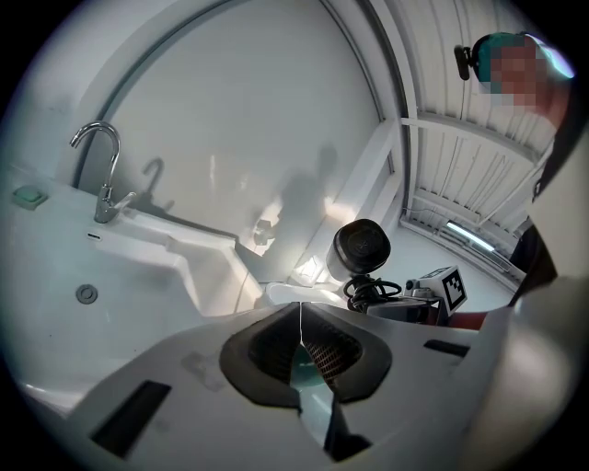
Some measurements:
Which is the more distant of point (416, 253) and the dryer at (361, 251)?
Point (416, 253) is further away.
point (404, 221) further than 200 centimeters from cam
yes
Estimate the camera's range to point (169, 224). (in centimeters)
Maybe 38.5 centimeters.
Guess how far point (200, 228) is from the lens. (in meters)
I'd say 0.591 meters.
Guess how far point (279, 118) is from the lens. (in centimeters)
59.0 centimeters or so.
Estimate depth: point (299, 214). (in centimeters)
Close to 102.6 centimeters.
